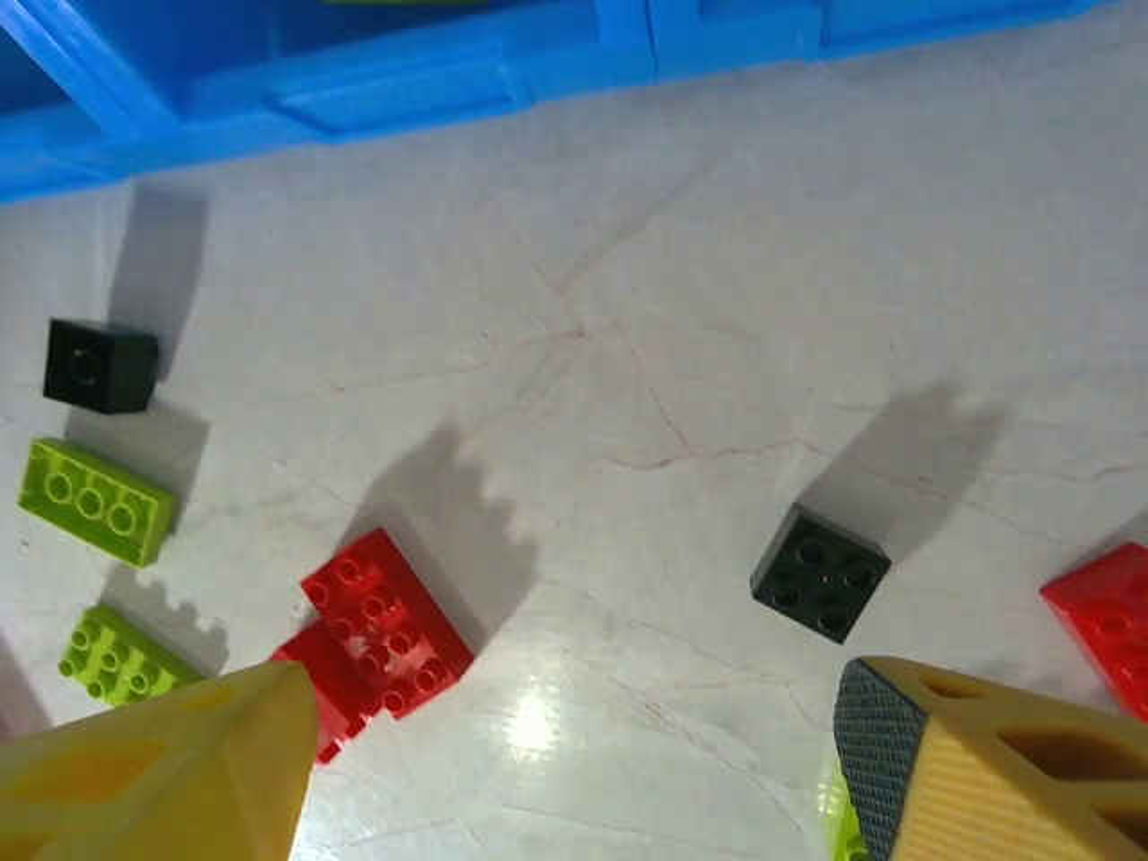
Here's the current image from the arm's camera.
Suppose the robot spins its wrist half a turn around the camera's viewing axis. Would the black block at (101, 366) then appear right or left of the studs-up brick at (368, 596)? right
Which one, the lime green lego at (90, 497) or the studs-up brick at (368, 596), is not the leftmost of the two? the studs-up brick
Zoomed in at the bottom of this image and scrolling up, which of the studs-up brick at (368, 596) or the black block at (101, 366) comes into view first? the studs-up brick
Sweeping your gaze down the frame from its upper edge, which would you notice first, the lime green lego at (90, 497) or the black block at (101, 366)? the black block
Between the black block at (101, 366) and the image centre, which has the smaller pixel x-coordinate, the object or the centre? the object
